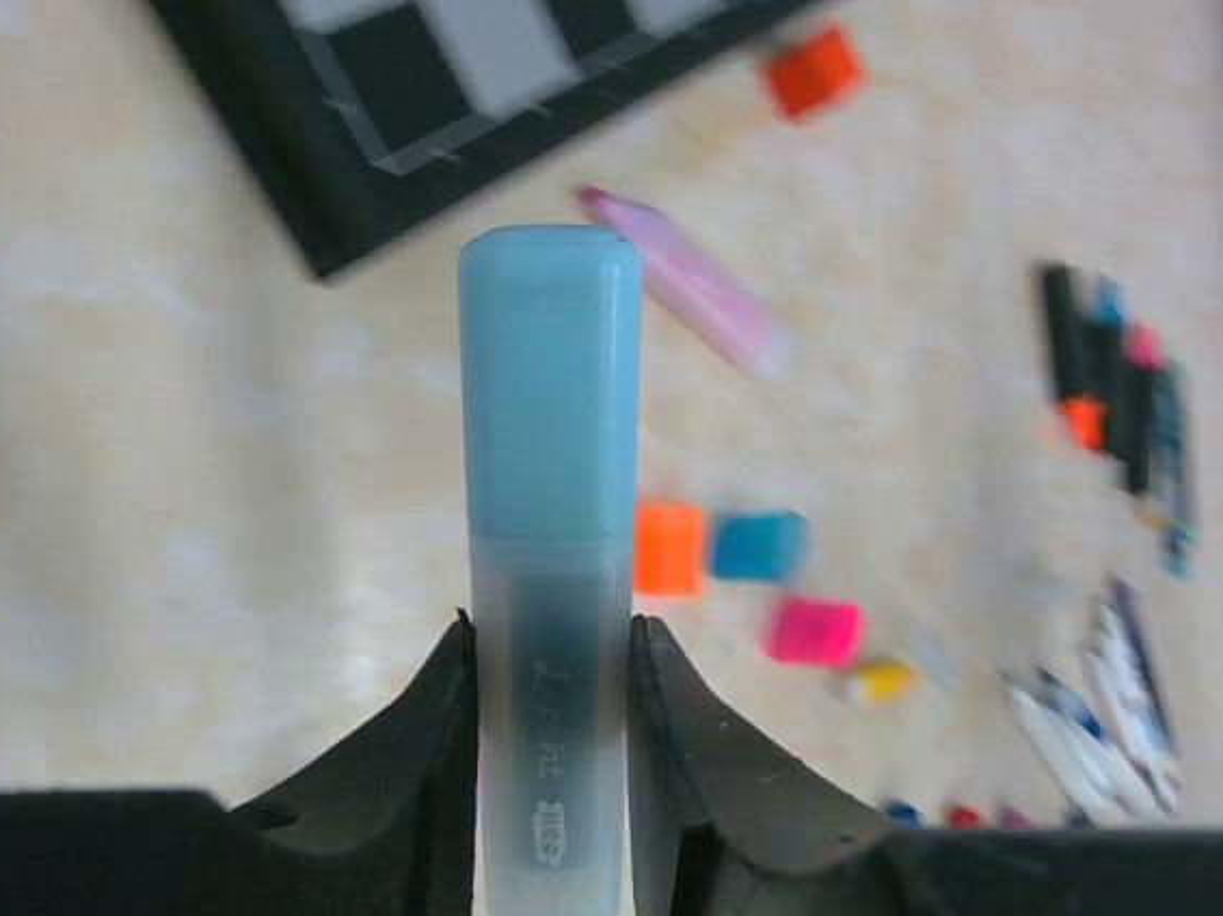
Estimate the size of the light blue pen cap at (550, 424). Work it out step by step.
Physical size ≈ 4.1 cm
Opposite edges: (550, 225), (550, 541)
Size in pixels = 541 - 225 = 316 px
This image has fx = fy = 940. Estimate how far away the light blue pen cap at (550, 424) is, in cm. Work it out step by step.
Distance = focal length * physical size / size in pixels = 940 * 4.1 / 316 = 12.2 cm
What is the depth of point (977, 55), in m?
0.465
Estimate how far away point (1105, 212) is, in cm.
53.9
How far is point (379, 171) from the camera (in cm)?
23.2
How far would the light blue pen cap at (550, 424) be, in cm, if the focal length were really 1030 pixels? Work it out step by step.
Distance = focal length * physical size / size in pixels = 1030 * 4.1 / 316 = 13.4 cm
